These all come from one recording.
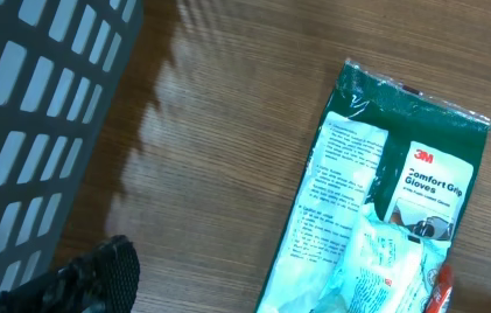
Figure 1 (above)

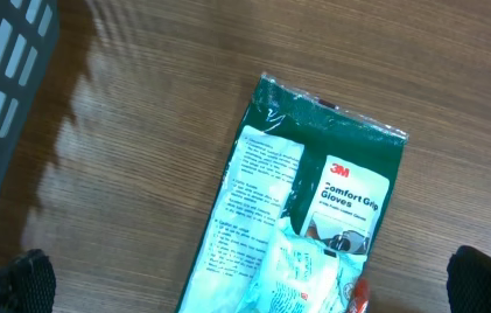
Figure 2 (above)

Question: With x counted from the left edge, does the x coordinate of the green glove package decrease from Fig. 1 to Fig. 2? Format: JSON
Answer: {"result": "yes"}

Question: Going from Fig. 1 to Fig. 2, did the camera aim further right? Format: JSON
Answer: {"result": "yes"}

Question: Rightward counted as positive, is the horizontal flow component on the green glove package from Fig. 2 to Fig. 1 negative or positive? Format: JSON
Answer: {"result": "positive"}

